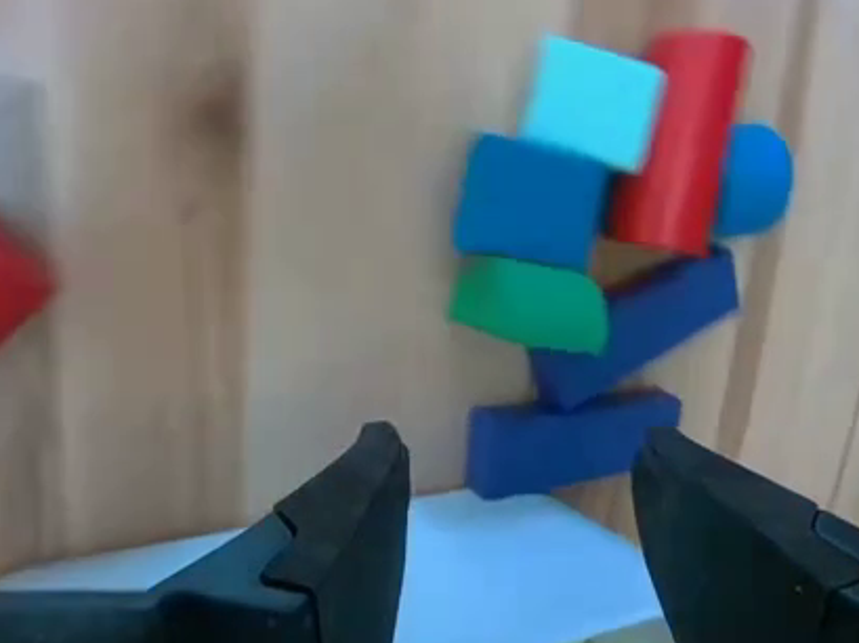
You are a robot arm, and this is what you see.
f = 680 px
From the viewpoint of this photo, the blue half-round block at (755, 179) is 20.8 cm away.
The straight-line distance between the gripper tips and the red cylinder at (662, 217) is 10.6 cm.
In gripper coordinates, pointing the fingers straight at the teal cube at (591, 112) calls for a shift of 2.5 cm to the right and 5.1 cm up.
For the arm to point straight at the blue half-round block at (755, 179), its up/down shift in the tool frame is 3.1 cm up.
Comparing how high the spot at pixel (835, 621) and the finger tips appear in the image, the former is lower.
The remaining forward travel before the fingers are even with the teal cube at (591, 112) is 9.3 cm.
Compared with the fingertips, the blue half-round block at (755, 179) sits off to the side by 8.1 cm to the right.
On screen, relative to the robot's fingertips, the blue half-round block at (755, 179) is higher.
